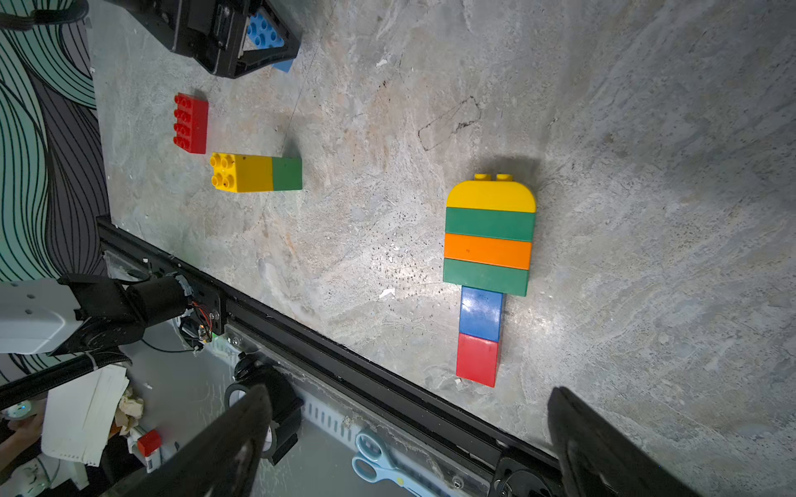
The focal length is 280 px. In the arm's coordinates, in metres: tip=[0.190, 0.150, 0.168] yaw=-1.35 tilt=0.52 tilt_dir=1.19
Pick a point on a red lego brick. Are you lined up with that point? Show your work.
Red lego brick: at (192, 109)
Spot straight below the gripper: (482, 286)
Gap right in the picture ≈ -0.370 m
Gap up in the picture ≈ 0.160 m
Picture right, in the arm's axes = (cos(yaw), sin(yaw)) = (cos(-1.35), sin(-1.35)) = (0.219, -0.976)
Picture up, in the arm's axes = (-sin(yaw), cos(yaw)) = (0.976, 0.219)
Move = gap right × picture right + gap up × picture up = -0.370 × (0.219, -0.976) + 0.160 × (0.976, 0.219) = (0.075, 0.396) m
Target = tip + move = (0.190, 0.150) + (0.075, 0.396) = (0.265, 0.546) m
Length of the move = √(0.075² + 0.396²) = 0.403 m
Lined up (within 0.02 m)? 0.403 ≥ 0.02, so no
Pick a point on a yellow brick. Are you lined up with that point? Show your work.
Yellow brick: at (241, 173)
Spot straight below the gripper: (482, 286)
Gap right in the picture ≈ -0.212 m
Gap up in the picture ≈ 0.081 m
Picture right, in the arm's axes = (cos(yaw), sin(yaw)) = (cos(-1.35), sin(-1.35)) = (0.219, -0.976)
Picture up, in the arm's axes = (-sin(yaw), cos(yaw)) = (0.976, 0.219)
Move = gap right × picture right + gap up × picture up = -0.212 × (0.219, -0.976) + 0.081 × (0.976, 0.219) = (0.033, 0.225) m
Target = tip + move = (0.190, 0.150) + (0.033, 0.225) = (0.223, 0.375) m
Length of the move = √(0.033² + 0.225²) = 0.227 m
Lined up (within 0.02 m)? 0.227 ≥ 0.02, so no
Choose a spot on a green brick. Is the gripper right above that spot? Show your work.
Green brick: at (507, 280)
Spot straight below the gripper: (482, 286)
Gap right in the picture ≈ 0.017 m
Gap up in the picture ≈ 0.006 m
Picture right, in the arm's axes = (cos(yaw), sin(yaw)) = (cos(-1.35), sin(-1.35)) = (0.219, -0.976)
Picture up, in the arm's axes = (-sin(yaw), cos(yaw)) = (0.976, 0.219)
Move = gap right × picture right + gap up × picture up = 0.017 × (0.219, -0.976) + 0.006 × (0.976, 0.219) = (0.010, -0.015) m
Target = tip + move = (0.190, 0.150) + (0.010, -0.015) = (0.200, 0.135) m
Length of the move = √(0.010² + (-0.015)²) = 0.018 m
Lined up (within 0.02 m)? 0.018 < 0.02, so yes
